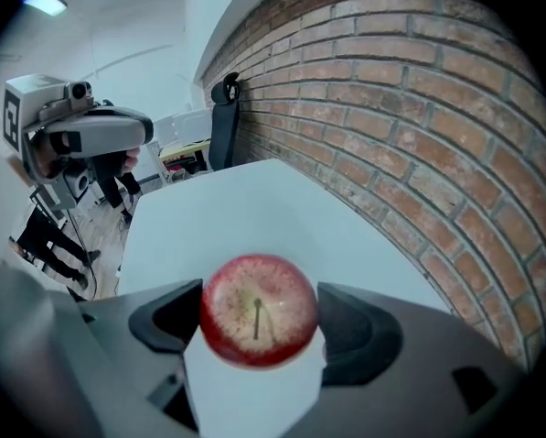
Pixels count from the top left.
distance from camera to the round red apple at pixel [257, 304] = 6.3 centimeters
the surface at [255, 146] camera depth = 74.7 centimeters
point-to-point distance the round red apple at pixel [257, 304]–the surface at [358, 231] = 33.6 centimeters
larger camera distance the surface at [317, 244] or the surface at [315, 322] = the surface at [317, 244]
distance from camera to the surface at [358, 231] = 31.5 centimeters
depth reading for the surface at [136, 246] = 24.7 centimeters
the surface at [383, 205] z-depth = 28.5 centimeters
